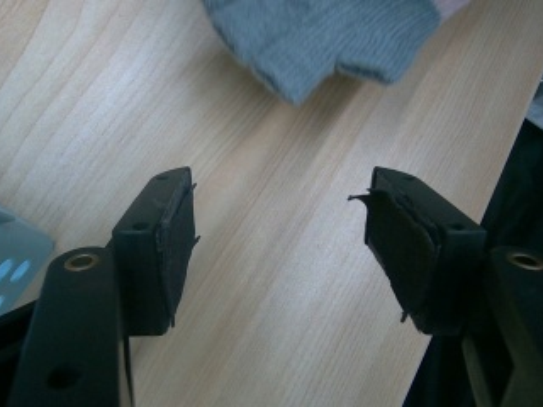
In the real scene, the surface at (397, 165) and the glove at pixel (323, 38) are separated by 7.8 centimetres, point to point.
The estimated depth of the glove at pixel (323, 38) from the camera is 16.9 centimetres.
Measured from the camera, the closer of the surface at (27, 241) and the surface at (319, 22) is the surface at (27, 241).
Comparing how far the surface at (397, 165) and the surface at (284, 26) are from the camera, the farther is the surface at (397, 165).
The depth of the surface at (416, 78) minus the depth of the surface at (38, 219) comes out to 6.0 centimetres.
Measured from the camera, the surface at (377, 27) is 17.1 centimetres away.
